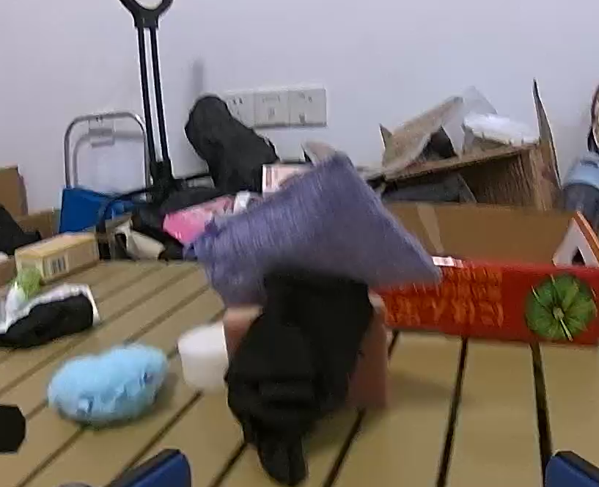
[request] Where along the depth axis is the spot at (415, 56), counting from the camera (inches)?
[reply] It's about 44.8 in away.
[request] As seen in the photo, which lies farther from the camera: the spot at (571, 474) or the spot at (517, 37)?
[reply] The farther one is the spot at (517, 37).
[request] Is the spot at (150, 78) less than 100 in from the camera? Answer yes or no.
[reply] yes
